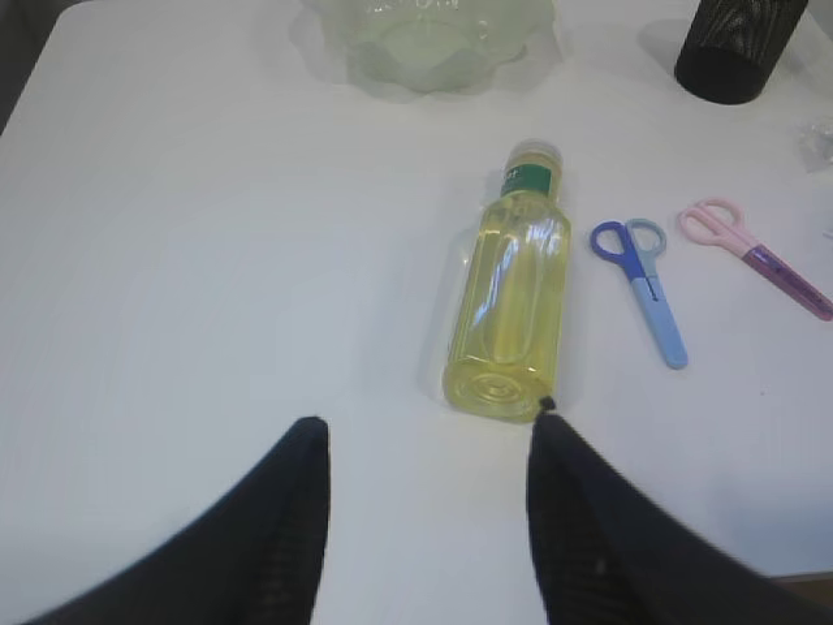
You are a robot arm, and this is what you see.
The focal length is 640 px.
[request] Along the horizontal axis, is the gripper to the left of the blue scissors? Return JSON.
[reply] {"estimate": true}
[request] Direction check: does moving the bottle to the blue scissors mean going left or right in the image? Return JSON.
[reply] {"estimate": "right"}
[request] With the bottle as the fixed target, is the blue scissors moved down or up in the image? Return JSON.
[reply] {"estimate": "down"}
